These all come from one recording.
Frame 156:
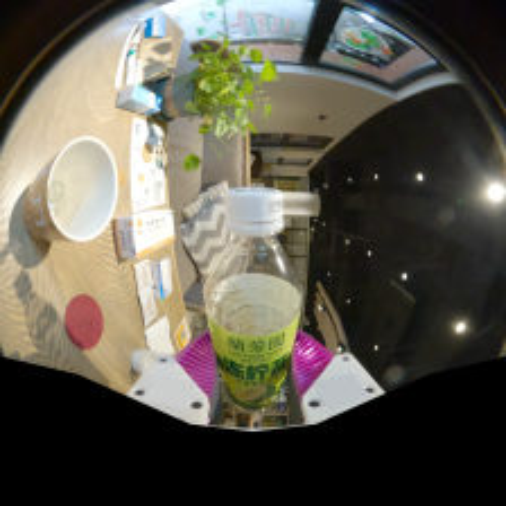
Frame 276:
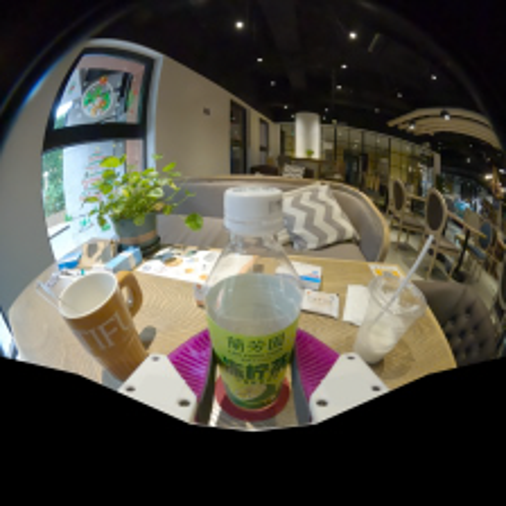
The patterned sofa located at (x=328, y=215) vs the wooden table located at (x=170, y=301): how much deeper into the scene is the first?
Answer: 74 centimeters
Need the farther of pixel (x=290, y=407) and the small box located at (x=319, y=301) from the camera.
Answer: The small box located at (x=319, y=301)
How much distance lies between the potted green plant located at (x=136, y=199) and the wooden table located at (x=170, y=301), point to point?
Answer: 28 centimeters
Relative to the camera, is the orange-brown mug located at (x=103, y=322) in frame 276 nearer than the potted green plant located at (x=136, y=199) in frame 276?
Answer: Yep
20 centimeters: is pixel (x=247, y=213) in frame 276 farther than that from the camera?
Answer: Nope
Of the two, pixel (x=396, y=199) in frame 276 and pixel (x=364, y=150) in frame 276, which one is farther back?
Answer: Pixel (x=364, y=150) in frame 276
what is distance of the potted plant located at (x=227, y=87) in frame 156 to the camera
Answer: 31 centimeters
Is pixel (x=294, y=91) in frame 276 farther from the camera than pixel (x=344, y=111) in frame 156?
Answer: Yep
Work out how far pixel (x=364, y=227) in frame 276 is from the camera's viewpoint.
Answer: 103 centimeters
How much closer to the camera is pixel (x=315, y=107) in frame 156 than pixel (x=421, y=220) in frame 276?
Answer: 39 centimeters
